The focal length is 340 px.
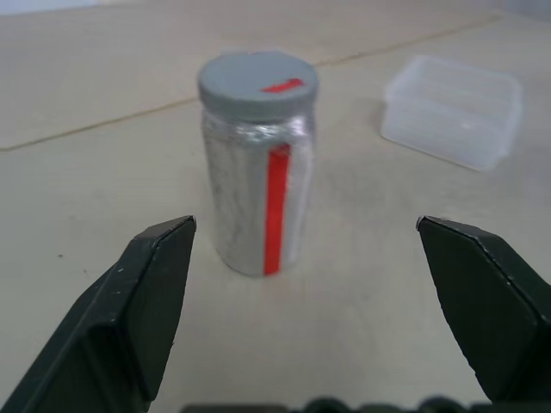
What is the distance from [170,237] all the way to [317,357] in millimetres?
96

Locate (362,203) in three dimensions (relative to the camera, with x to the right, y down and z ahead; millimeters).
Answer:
(56, -3, 223)

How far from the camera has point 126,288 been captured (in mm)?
63

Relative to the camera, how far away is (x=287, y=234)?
15.6cm

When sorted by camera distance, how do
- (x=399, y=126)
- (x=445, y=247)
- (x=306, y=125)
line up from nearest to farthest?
(x=445, y=247) → (x=306, y=125) → (x=399, y=126)

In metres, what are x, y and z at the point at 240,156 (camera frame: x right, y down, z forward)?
(-0.013, -0.019, 0.127)

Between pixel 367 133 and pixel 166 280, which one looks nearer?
pixel 166 280

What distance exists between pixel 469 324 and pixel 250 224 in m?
0.09

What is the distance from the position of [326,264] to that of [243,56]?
0.363 ft

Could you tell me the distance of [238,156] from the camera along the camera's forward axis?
12.8cm

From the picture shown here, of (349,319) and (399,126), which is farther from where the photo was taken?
(399,126)

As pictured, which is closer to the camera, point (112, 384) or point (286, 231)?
point (112, 384)

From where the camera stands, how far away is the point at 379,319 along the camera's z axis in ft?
0.52

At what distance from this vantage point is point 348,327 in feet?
0.51

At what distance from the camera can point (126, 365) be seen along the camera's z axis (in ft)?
0.20

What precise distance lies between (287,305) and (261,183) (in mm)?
65

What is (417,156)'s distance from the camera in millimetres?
267

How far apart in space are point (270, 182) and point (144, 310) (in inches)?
3.14

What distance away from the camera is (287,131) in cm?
12.4

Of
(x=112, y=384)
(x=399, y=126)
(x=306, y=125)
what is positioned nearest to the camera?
(x=112, y=384)

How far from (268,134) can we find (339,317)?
92mm

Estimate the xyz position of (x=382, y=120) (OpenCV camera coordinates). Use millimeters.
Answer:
(95, -78, 301)

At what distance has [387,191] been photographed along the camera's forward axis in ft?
0.77
